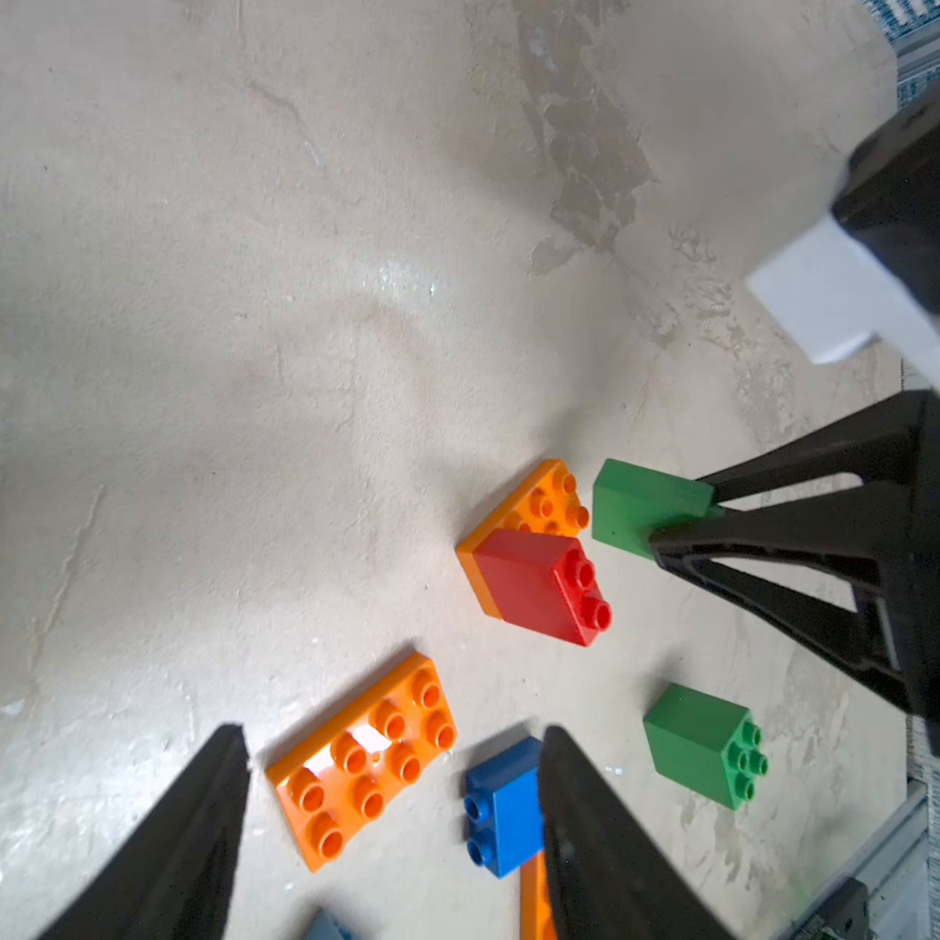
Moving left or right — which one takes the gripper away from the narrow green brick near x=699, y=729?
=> left
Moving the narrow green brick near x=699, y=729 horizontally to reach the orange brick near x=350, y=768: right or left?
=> left
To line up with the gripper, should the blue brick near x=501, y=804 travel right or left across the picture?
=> left
